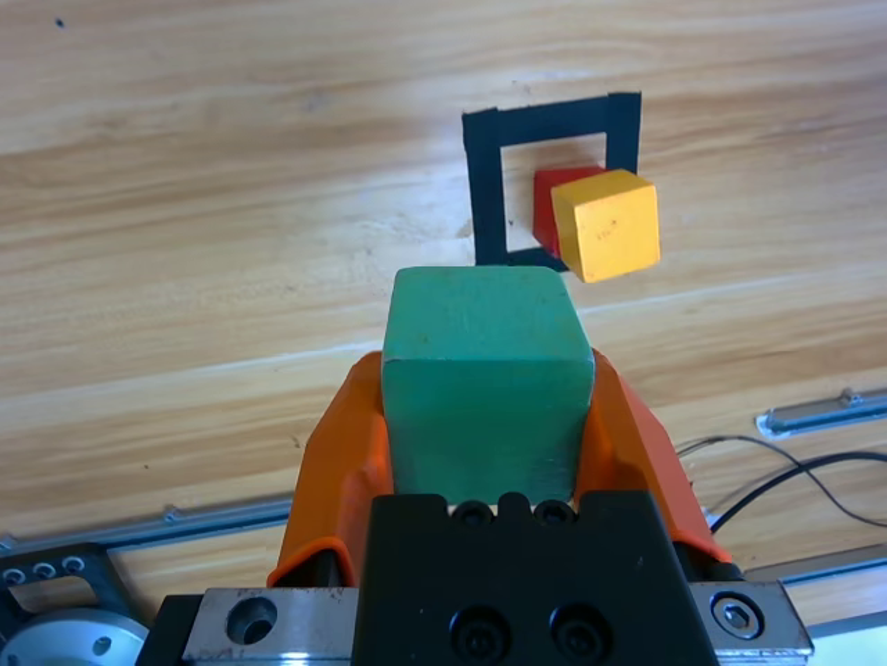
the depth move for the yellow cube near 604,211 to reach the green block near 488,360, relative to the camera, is closer
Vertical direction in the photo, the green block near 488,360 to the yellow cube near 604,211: up.
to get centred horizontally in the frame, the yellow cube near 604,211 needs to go left.
